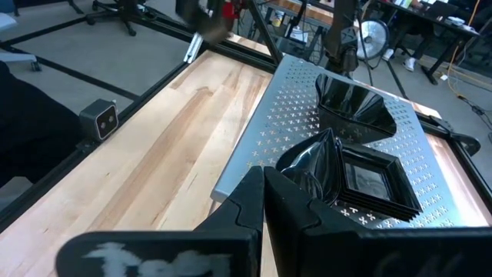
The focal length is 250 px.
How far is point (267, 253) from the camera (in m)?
0.323
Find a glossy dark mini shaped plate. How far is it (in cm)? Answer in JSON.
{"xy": [346, 172], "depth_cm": 21.3}
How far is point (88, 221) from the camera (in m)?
0.296
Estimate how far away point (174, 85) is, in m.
0.547
